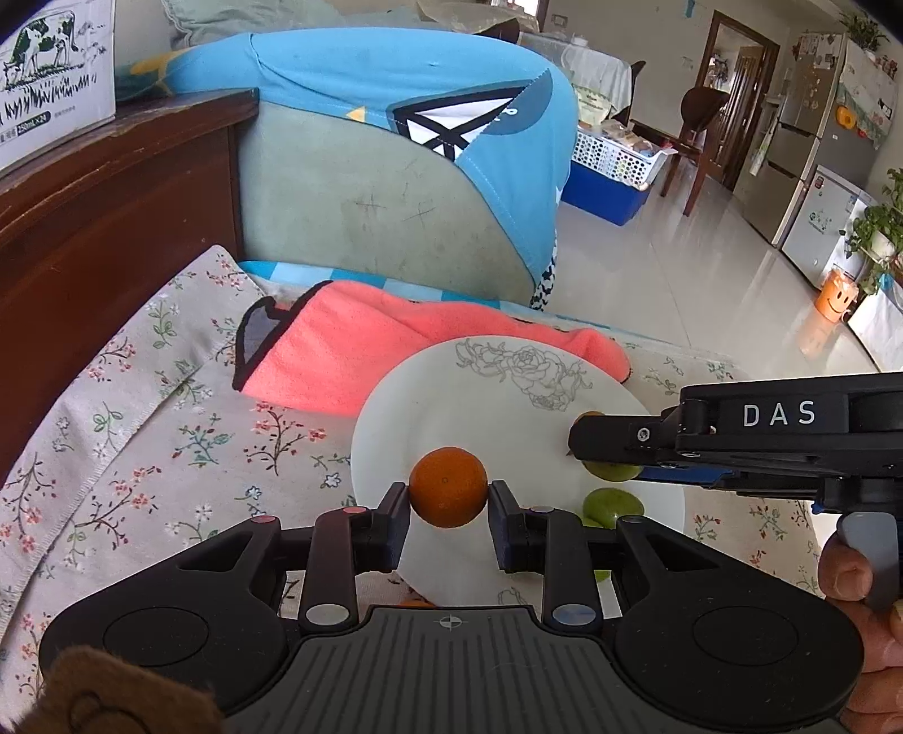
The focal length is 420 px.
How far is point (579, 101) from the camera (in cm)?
132.5
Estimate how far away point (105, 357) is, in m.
0.217
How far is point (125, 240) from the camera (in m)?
0.226
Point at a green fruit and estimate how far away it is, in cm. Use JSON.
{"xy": [603, 506], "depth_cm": 21.0}
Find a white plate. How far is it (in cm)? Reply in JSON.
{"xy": [503, 398], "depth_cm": 28.1}
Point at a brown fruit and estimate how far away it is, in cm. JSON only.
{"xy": [446, 485], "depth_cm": 14.3}
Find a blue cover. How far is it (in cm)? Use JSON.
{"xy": [487, 103], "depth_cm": 28.1}
